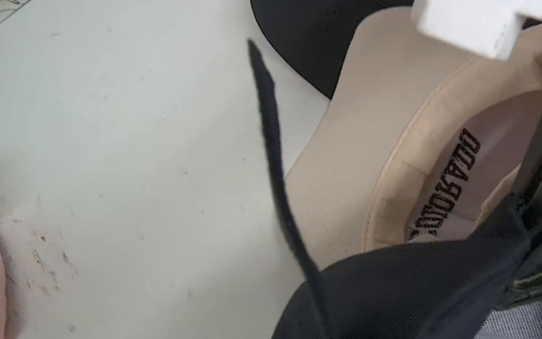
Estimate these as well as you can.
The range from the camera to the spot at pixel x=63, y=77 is 44.7 cm.
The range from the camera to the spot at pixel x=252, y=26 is 39.2 cm.
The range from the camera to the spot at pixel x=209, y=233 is 32.5 cm.
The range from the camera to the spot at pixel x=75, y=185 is 39.0 cm.
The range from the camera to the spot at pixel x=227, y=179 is 33.8 cm.
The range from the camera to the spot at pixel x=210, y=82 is 38.3 cm.
